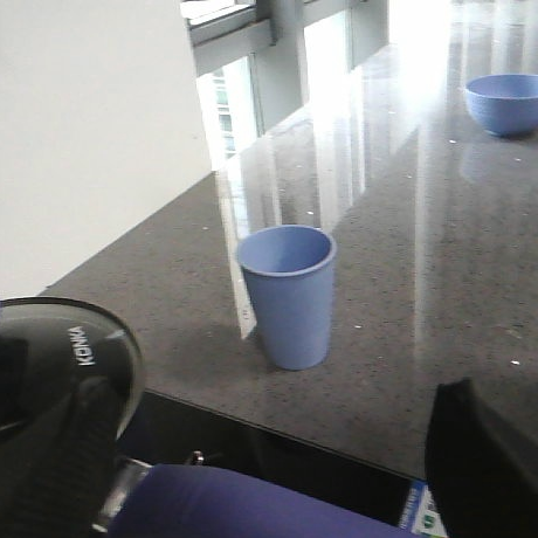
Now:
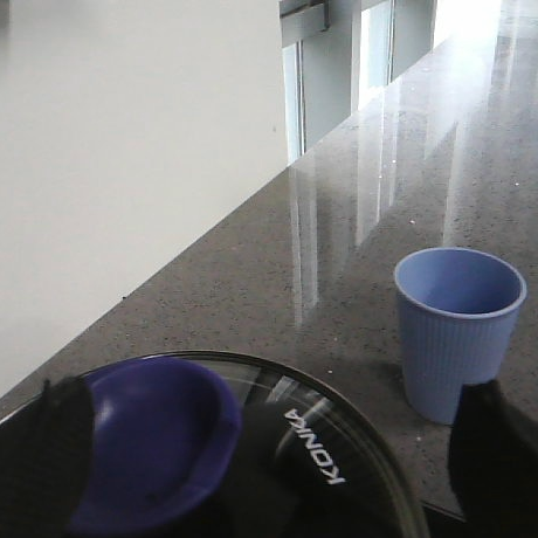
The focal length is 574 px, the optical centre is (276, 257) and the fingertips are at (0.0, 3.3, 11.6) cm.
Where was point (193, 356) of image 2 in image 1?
[28, 300]
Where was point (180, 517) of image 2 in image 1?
out of view
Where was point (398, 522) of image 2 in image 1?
[130, 387]
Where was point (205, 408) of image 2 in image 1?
out of view
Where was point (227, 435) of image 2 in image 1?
out of view
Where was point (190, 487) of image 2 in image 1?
out of view
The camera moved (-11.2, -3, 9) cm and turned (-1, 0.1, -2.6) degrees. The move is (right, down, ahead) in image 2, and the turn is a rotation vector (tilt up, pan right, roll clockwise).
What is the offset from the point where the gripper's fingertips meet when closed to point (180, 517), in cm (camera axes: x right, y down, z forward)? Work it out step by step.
In image 1: out of view, so can't triangulate
Estimated depth ≈ 14.6 cm
Right of the camera = (x - centre x) · depth / focal length = (180 - 276) · 14.6 / 574 = -2.4 cm
Down from the camera = (y - centre y) · depth / focal length = (517 - 257) · 14.6 / 574 = 6.6 cm
From the fingertips = (right, down, depth) - fingertips = (-2.4, 6.6, 14.6) - (0.0, 3.3, 11.6) = (-2.4, 3.3, 3.0) cm
Would the fingertips close on that exact spot? no
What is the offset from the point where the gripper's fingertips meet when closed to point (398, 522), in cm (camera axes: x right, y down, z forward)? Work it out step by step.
In image 1: (130, 387)
Lens distortion: small
Corrected for the turn = (130, 387) rotated by (1, -0.1, 2.6) degrees = (124, 370)
Parallax in x = 124 - 398 = -274 px
Pixels from centre = 124 - 276 = -152 px
Depth = (focal length · move right - pixels from centre · move ahead) / parallax = (574 · (-11.2) - (-152) · 9) / (-274) = (-6428.8 - (-1368)) / (-274) = -5060.8 / (-274) = 18.5 cm
Right of the camera = (x - centre x) · depth / focal length = (398 - 276) · 18.5 / 574 = 3.9 cm
Down from the camera = (y - centre y) · depth / focal length = (522 - 257) · 18.5 / 574 = 8.5 cm
From the fingertips = (right, down, depth) - fingertips = (3.9, 8.5, 18.5) - (0.0, 3.3, 11.6) = (3.9, 5.2, 6.9) cm
Would the fingertips close on that exact spot? no
